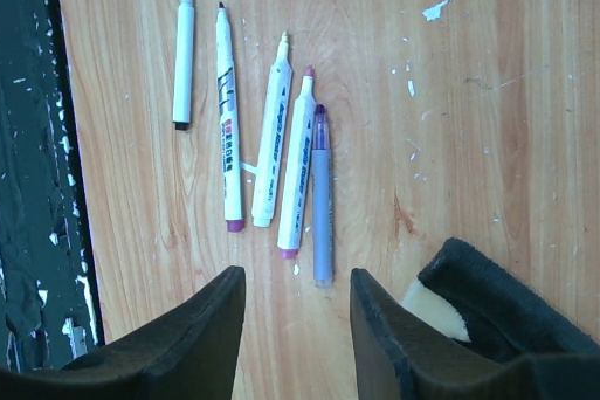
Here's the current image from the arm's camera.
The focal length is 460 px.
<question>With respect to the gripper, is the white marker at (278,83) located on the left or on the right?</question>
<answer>Left.</answer>
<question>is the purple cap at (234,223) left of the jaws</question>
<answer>Yes.</answer>
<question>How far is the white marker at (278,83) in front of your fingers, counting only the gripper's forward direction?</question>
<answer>~6 inches.</answer>
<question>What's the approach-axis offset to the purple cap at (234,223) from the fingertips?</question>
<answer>~4 inches.</answer>
